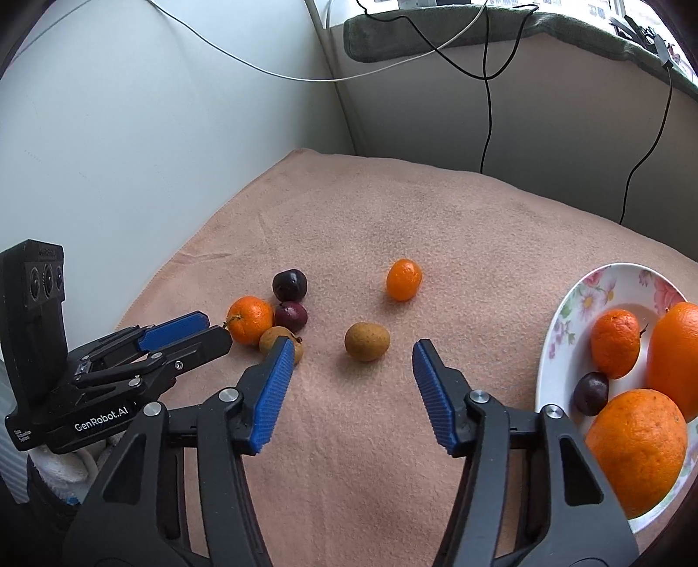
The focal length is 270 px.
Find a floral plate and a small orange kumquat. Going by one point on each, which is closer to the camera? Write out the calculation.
Floral plate: at (562, 314), depth ≈ 11.4 cm
Small orange kumquat: at (404, 279), depth ≈ 17.4 cm
Comparison: 11.4 < 17.4
Closer: floral plate
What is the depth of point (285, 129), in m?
0.365
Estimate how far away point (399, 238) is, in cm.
22.1
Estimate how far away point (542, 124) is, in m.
0.243
